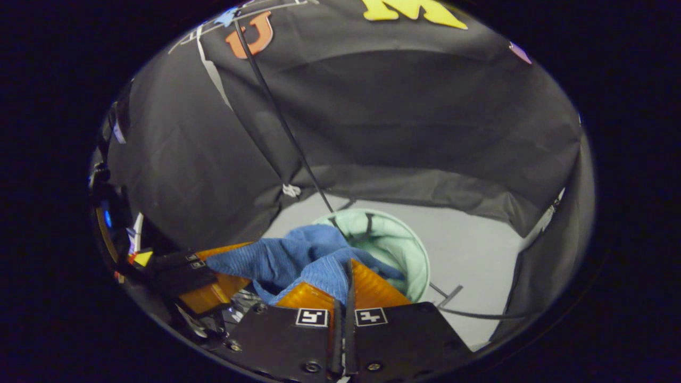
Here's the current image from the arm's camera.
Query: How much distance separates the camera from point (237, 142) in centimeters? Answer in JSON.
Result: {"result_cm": 80.1}
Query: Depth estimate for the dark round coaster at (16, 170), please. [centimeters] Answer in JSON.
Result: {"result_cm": null}
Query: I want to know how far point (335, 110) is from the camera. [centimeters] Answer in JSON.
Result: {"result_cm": 60.6}
